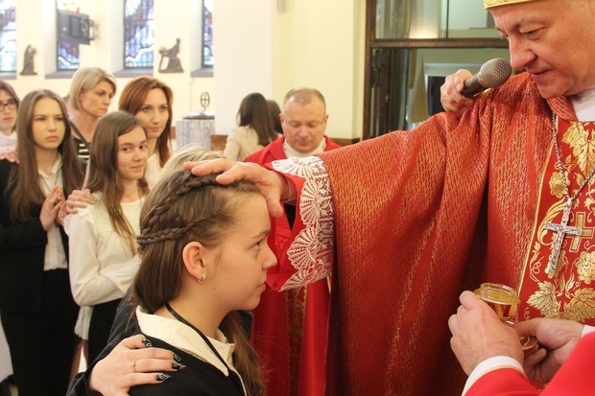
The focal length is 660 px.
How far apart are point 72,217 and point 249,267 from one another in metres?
1.55

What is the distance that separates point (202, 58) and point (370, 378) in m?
11.1

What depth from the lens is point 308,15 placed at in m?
6.61

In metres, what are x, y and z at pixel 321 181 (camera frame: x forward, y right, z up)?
(1.74, 0.06, 0.04)

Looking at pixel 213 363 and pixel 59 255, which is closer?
pixel 213 363

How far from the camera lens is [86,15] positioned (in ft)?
40.6

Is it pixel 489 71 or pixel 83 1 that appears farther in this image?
pixel 83 1

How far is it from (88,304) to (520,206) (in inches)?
74.2

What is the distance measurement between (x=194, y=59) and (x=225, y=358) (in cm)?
1108

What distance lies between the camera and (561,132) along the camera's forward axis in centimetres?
167

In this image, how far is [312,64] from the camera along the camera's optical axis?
6693mm

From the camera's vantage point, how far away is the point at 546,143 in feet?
5.50

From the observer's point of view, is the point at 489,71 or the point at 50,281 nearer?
the point at 489,71

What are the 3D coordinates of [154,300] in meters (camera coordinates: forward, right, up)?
(1.53, -0.33, -0.24)

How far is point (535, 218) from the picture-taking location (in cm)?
162

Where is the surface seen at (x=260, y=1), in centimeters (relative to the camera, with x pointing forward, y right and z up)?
(661, -37, 198)

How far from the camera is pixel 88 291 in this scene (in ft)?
8.97

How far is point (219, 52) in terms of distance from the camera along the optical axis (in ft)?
22.6

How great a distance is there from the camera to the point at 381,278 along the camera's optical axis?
173 cm

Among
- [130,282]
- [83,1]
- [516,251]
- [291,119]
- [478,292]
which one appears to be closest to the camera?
[478,292]

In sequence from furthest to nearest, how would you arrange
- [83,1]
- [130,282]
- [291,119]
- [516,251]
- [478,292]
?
[83,1]
[291,119]
[130,282]
[516,251]
[478,292]

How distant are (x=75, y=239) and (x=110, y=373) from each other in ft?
4.92

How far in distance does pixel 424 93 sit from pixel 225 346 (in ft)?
20.0
